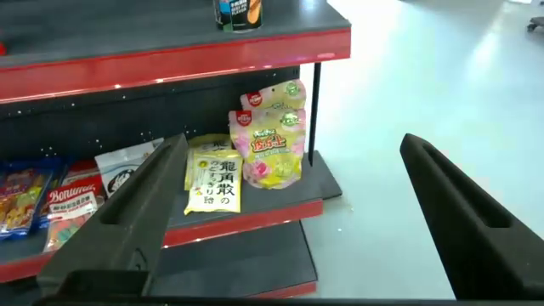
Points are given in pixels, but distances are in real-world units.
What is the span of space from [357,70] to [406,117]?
0.520 meters

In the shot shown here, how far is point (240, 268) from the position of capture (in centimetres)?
98.4

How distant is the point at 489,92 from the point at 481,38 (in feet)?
2.464

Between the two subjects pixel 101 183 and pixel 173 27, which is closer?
pixel 173 27

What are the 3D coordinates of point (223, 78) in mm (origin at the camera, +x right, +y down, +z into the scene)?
(-128, -191, 727)

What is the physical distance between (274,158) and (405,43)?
211.9cm

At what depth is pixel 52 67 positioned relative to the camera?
0.332 metres

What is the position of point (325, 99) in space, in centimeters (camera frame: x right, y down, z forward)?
(33.1, -34.4, 181.5)

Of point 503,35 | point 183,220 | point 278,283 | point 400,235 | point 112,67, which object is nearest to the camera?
point 112,67

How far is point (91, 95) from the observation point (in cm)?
67.9

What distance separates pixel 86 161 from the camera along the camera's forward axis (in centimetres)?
78.5

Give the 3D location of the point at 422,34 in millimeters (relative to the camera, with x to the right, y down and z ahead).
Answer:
(1248, -996, 2380)

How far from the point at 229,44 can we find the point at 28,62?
0.771ft

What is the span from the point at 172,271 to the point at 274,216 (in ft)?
1.726

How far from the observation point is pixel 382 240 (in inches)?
46.51

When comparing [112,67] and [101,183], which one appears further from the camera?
[101,183]

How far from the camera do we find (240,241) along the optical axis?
1.051 m

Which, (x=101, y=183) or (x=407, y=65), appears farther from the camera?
(x=407, y=65)

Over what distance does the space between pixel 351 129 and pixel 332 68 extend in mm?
612

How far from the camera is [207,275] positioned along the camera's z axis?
0.966 metres

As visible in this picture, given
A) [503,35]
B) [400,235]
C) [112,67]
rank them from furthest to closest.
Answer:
[503,35]
[400,235]
[112,67]

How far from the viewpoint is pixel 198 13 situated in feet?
1.439

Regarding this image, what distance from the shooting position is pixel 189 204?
65.8 cm
